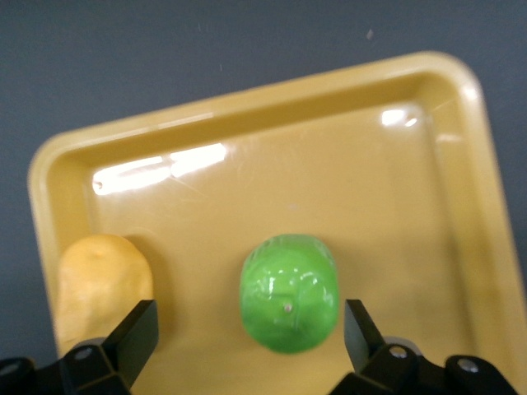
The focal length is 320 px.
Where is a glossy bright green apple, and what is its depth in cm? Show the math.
Location: (290, 293)
Edge pixels: (240, 294), (338, 294)
Size in the image = 338 − 240 = 98 px
Actual size ≈ 6.0 cm
Distance = focal length × actual size / size in the image = 320 × 6.0 / 98 = 19.6 cm
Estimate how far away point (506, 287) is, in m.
0.21
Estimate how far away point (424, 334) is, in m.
0.24
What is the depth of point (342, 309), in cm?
24.4
